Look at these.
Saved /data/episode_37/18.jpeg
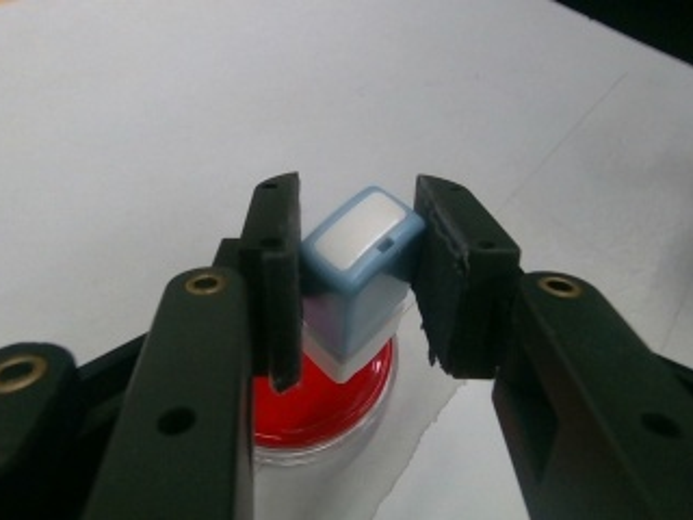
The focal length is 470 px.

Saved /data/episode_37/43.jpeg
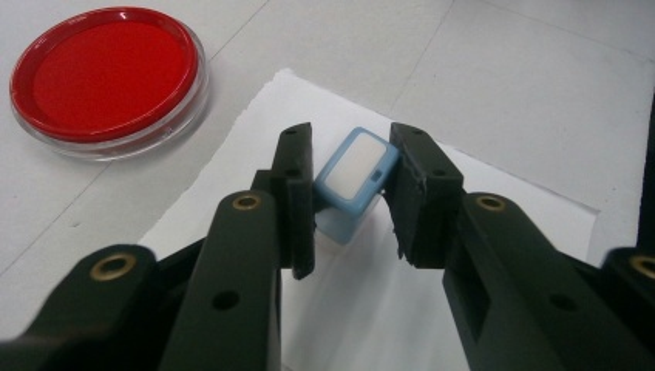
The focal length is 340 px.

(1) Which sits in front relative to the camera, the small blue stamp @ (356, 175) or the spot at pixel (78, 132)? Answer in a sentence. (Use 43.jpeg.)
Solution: The small blue stamp @ (356, 175) is in front.
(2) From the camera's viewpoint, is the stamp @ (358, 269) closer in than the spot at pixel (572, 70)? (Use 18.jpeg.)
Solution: Yep
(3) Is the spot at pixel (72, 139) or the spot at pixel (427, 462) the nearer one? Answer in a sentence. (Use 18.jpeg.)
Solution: The spot at pixel (427, 462) is in front.
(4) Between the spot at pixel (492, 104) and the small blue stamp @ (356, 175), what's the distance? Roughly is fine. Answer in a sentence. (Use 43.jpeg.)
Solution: My estimate is 0.10 metres.
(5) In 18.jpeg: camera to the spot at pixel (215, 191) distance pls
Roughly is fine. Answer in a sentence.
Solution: The camera is 0.21 metres from the spot at pixel (215, 191).
